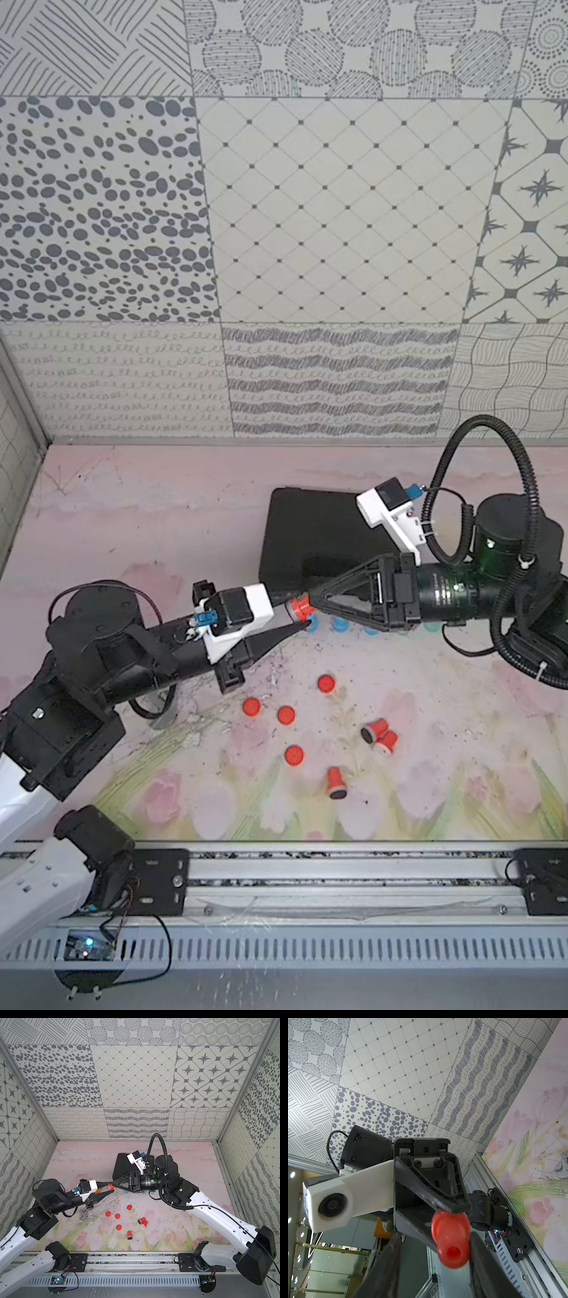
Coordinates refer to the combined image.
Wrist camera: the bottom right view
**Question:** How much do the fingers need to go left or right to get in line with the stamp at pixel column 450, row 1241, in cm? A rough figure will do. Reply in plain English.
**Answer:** About 1 cm right, I think.

